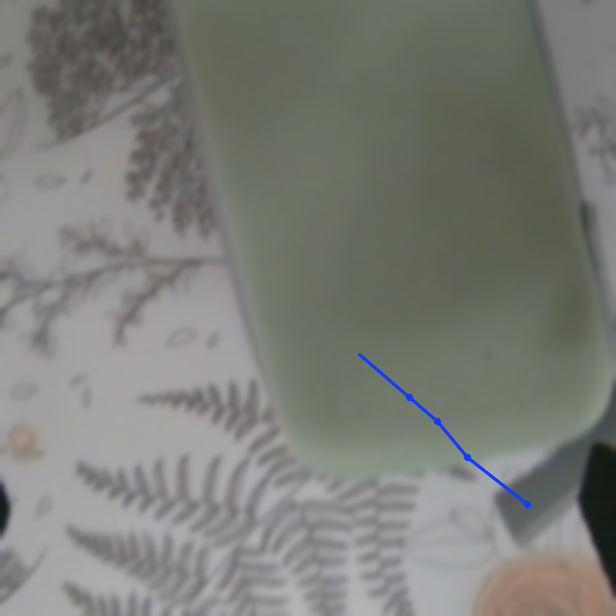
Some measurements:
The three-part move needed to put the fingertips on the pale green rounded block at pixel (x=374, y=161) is 1.7 centimeters right, 3.8 centimeters up and 4.5 centimeters forward.
